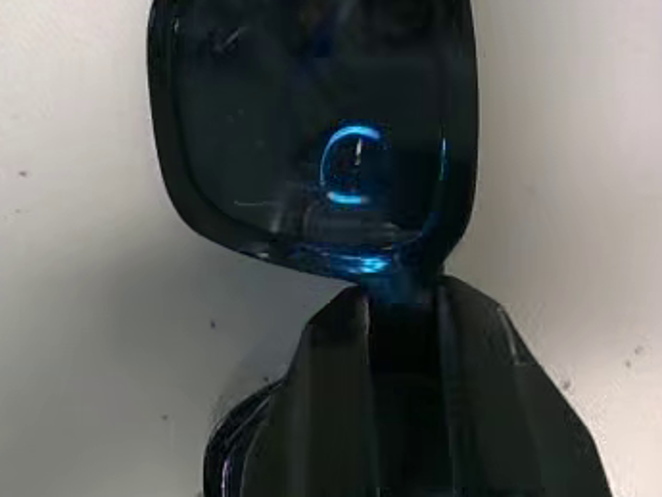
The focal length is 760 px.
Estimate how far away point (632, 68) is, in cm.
16.2
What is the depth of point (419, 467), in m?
0.122
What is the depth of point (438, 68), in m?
0.120
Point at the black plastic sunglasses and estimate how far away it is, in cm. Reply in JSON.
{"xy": [313, 100], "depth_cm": 12.0}
